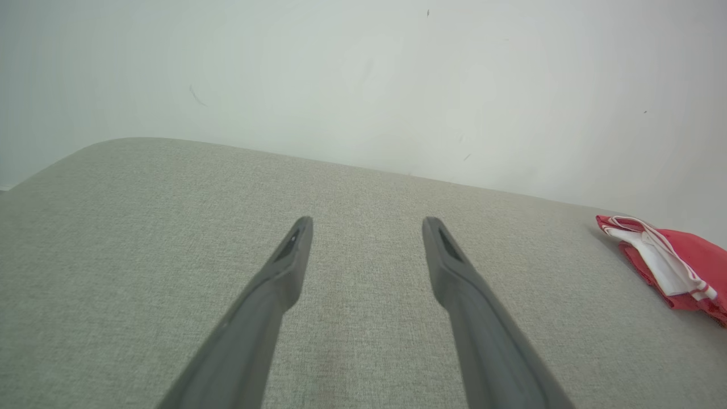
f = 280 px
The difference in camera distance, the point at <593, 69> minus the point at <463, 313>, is 18 inches.
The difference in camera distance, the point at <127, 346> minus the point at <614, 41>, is -14 inches.
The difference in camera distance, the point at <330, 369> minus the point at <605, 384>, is -1 inch.
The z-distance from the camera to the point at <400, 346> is 8 inches.
